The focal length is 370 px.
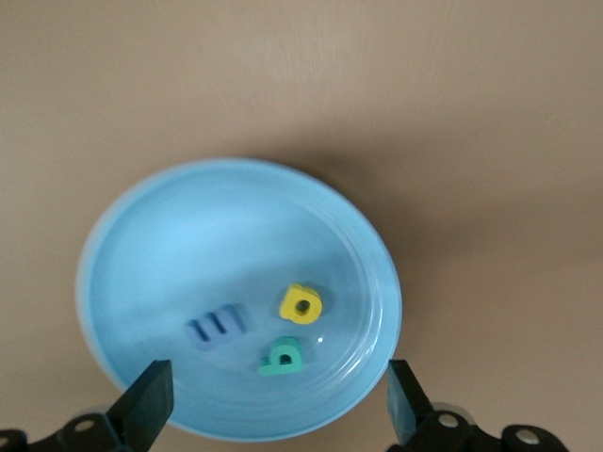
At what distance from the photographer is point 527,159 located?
0.720 feet

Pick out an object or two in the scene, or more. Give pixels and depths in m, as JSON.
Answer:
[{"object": "blue plate", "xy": [113, 245], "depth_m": 0.218}]

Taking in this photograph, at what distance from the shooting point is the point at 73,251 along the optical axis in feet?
0.782

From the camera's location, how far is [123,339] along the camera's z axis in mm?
240

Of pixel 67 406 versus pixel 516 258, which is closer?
pixel 516 258

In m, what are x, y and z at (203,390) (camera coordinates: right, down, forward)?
(-0.072, 0.114, 0.259)

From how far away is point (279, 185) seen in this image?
210mm

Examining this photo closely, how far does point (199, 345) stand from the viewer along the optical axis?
24.9cm

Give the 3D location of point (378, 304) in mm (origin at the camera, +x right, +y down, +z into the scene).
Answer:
(47, 47, 231)

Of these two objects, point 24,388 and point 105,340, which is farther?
point 24,388

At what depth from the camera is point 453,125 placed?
0.701 ft

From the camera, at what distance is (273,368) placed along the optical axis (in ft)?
0.831

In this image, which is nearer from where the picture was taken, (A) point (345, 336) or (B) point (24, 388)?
(A) point (345, 336)

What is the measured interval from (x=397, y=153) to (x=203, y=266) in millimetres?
141

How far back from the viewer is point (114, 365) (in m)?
0.239

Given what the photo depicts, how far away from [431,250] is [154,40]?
207mm

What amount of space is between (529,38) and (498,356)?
208 millimetres

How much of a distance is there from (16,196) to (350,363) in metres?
0.241
